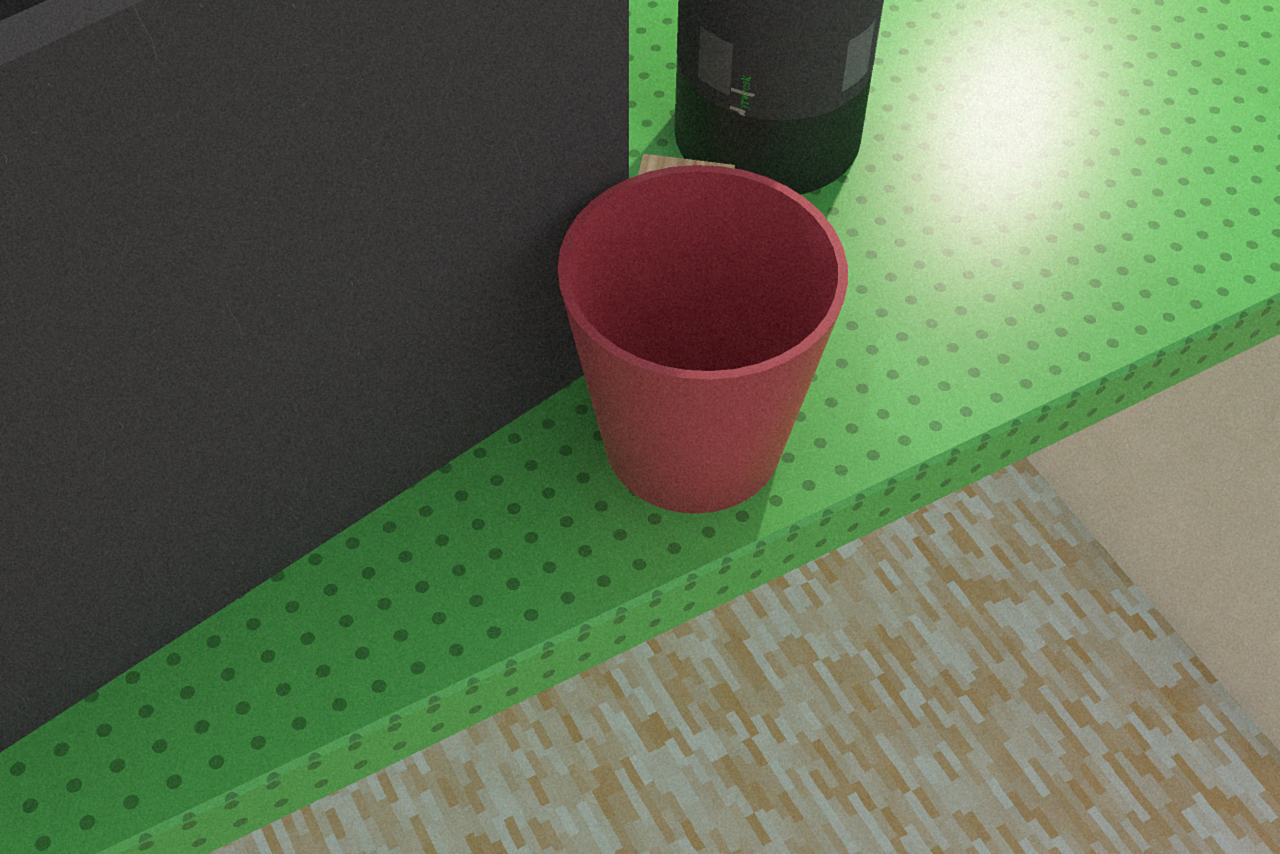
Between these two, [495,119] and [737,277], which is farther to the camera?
[737,277]

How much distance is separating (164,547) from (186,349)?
0.247 feet

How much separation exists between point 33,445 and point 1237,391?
3.173 feet

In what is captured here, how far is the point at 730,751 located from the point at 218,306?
3.088 feet

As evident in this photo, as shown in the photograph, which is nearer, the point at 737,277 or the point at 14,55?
the point at 14,55

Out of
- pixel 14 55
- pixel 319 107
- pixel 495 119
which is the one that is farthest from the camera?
pixel 495 119

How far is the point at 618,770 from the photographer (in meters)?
1.269

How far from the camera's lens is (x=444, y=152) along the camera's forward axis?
42.8cm

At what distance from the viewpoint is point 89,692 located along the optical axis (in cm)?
47.5

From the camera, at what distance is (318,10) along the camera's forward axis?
0.366 metres

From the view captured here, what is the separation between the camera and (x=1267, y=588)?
3.978ft

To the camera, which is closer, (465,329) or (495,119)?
(495,119)

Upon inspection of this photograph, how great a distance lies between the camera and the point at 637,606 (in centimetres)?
49.9

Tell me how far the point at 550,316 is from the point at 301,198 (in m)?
0.129

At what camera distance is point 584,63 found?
0.444 metres

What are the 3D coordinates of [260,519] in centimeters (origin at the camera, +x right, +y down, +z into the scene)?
(-11.7, 2.9, 47.8)

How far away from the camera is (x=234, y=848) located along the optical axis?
4.025ft

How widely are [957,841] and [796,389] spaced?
863 mm

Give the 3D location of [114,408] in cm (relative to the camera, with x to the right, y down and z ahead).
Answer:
(-13.7, -0.5, 40.5)

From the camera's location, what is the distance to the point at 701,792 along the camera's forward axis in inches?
49.52

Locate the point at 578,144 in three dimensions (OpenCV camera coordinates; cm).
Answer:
(-1.9, -8.5, 46.6)

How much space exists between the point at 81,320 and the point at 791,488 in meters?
0.242

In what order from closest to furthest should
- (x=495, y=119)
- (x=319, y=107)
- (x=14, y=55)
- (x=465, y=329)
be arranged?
(x=14, y=55)
(x=319, y=107)
(x=495, y=119)
(x=465, y=329)
